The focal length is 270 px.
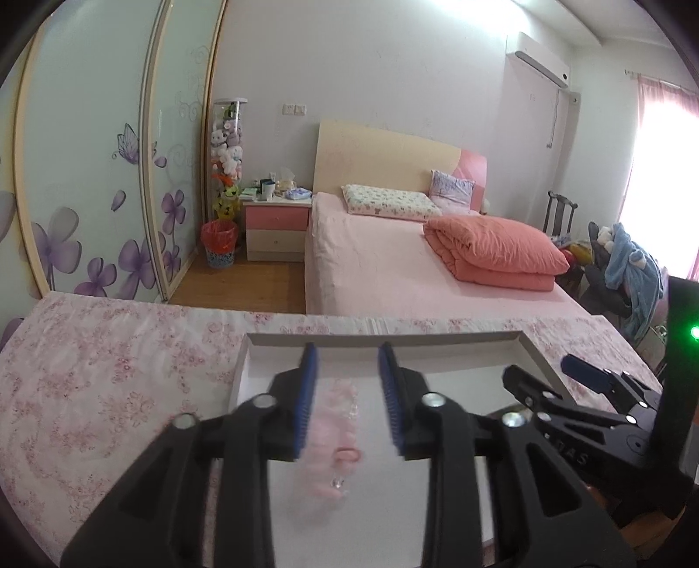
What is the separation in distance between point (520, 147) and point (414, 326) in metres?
2.71

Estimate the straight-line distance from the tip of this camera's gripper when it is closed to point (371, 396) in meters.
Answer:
0.12

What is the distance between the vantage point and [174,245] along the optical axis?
142.2cm

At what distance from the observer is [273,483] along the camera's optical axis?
0.14 metres

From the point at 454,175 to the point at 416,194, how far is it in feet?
1.39

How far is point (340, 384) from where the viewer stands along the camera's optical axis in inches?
9.18

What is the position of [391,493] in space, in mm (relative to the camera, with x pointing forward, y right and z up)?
(149, 31, -151)

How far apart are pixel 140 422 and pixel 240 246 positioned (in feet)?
6.26

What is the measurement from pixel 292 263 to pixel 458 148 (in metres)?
1.66

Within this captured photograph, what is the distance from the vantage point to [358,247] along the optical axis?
1.25 metres

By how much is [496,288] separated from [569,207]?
1.87m

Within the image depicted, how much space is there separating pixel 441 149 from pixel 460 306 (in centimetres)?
155.0

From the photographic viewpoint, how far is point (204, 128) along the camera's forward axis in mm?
1523

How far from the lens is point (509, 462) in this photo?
0.05 m

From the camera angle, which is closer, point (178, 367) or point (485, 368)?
point (178, 367)

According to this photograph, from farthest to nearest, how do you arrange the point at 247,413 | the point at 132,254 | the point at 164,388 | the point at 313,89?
the point at 313,89
the point at 132,254
the point at 164,388
the point at 247,413

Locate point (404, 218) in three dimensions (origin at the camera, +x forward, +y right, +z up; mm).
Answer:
(1689, 364, 432)

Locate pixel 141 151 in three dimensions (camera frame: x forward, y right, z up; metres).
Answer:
(0.877, -0.993, 0.641)

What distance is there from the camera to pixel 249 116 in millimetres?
1606

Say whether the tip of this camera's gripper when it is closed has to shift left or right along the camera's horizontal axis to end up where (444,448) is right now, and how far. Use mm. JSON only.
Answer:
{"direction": "right", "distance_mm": 24}

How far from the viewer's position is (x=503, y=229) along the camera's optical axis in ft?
3.68

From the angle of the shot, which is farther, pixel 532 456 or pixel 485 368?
pixel 485 368

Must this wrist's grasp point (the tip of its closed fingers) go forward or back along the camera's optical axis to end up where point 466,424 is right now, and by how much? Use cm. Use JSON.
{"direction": "back", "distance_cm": 7.0}

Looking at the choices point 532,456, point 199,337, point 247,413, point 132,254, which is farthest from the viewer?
point 132,254

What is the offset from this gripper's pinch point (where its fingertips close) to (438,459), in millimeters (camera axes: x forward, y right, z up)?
(-80, 21, -6)

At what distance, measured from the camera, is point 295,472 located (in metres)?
0.15
